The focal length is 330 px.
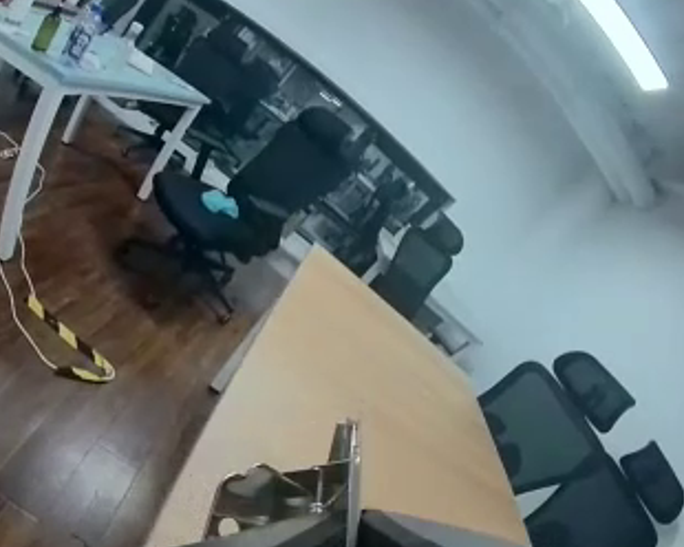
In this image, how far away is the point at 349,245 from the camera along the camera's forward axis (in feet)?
7.11

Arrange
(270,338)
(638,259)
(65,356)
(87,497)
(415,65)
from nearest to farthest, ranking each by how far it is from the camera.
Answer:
1. (270,338)
2. (87,497)
3. (65,356)
4. (638,259)
5. (415,65)

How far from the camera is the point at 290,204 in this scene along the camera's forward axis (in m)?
1.43

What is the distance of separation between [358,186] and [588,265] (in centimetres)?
170.7

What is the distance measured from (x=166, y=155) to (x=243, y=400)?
71.06 inches

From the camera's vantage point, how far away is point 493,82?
2190mm

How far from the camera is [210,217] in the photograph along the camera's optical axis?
50.29 inches

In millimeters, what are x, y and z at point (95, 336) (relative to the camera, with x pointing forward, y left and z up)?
(964, 819, -166)

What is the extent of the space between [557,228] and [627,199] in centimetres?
51.1

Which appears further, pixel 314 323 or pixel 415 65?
pixel 415 65

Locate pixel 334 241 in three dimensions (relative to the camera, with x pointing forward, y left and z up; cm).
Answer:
(279.4, 6.4, 26.5)

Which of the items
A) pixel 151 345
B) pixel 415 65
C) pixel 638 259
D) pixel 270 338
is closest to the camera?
pixel 270 338

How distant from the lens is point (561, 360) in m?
0.92

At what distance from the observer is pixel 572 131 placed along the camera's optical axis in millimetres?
2157

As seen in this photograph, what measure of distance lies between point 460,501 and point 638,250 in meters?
1.83

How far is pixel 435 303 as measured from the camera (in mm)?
1803

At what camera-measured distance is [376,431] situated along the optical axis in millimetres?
462

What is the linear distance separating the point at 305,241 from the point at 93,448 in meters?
2.26

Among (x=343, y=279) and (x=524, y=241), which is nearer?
(x=343, y=279)

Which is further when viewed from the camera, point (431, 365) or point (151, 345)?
point (151, 345)

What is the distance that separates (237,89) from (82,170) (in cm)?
133.5

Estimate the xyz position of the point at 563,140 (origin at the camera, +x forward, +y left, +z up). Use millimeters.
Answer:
(2178, -1576, 1061)

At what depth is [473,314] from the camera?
2.22m
